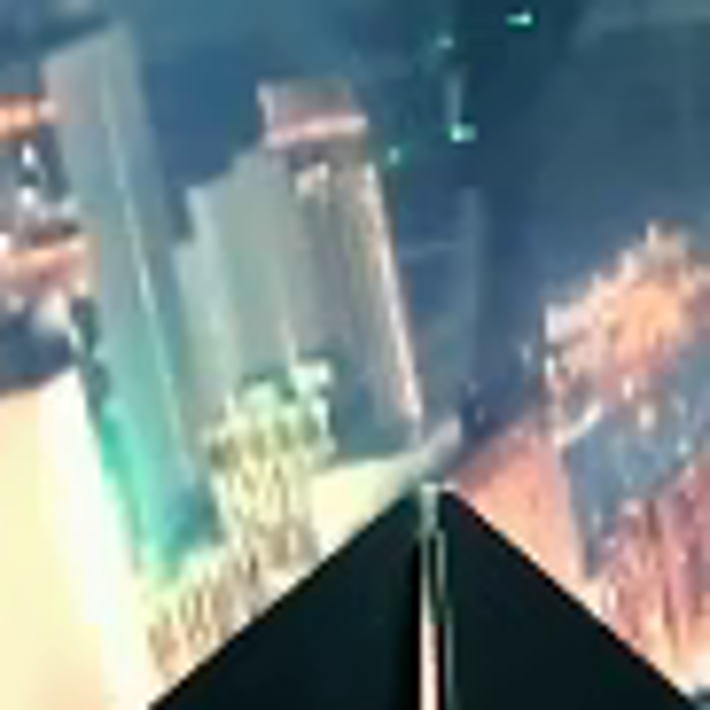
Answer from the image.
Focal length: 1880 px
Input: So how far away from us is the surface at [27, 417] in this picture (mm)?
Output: 412
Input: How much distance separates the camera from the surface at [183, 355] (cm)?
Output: 44.3
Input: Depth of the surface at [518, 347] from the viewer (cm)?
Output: 53.3
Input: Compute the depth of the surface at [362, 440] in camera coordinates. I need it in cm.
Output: 48.9
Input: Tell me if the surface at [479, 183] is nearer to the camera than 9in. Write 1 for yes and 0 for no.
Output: 0
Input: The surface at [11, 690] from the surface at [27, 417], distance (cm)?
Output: 6.0
